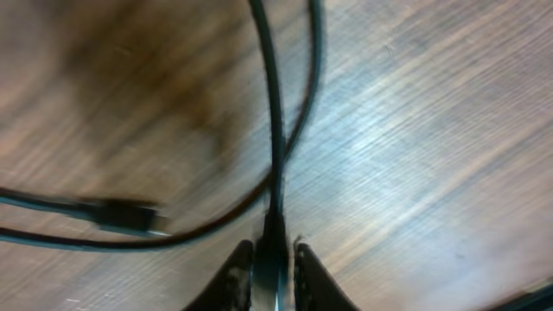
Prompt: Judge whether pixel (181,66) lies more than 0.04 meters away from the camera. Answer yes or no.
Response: yes

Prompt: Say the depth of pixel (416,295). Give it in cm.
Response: It's 22.3 centimeters away.

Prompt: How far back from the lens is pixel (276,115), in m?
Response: I'd estimate 0.114 meters.

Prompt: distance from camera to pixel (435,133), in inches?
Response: It's roughly 5.2 inches from the lens.

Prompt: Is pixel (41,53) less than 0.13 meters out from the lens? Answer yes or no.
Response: yes

